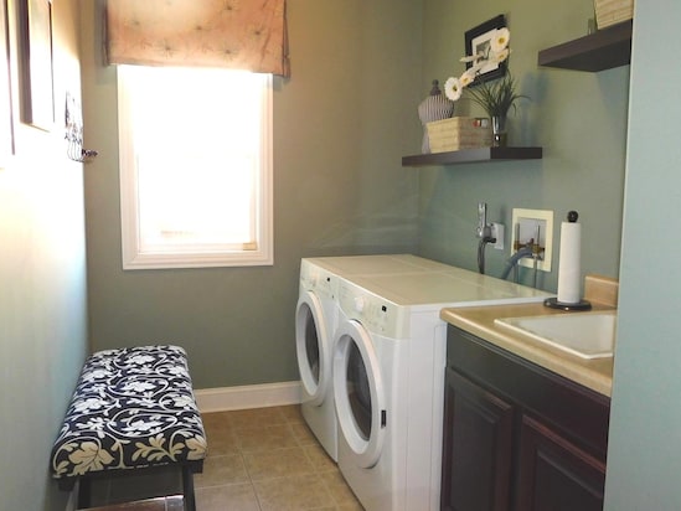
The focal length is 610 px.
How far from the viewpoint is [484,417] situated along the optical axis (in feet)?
5.80

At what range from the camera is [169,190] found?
3292mm

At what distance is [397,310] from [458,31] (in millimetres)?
1794

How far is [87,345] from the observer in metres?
3.01

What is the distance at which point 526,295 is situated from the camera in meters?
2.23

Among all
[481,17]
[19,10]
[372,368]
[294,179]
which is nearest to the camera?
[19,10]

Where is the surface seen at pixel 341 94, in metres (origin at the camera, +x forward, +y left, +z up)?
(3.43, -0.01, 0.91)

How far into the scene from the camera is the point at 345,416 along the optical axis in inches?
99.0

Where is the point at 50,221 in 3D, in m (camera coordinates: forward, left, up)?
(2.03, 0.97, 0.11)

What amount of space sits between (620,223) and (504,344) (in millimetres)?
723

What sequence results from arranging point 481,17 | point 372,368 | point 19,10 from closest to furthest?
point 19,10
point 372,368
point 481,17

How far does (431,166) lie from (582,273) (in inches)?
53.7

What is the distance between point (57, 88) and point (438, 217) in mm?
1986

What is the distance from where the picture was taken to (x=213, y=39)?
3102 mm

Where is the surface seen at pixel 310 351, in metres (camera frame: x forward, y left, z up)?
(3.14, 0.15, -0.50)

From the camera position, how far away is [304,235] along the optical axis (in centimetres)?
346

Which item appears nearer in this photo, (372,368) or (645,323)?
(645,323)

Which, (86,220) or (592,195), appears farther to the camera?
(86,220)

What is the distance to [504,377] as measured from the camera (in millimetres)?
1677

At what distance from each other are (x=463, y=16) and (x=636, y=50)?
2.13 metres

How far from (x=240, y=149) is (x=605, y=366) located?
8.07 ft

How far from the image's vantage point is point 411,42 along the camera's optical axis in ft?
11.5
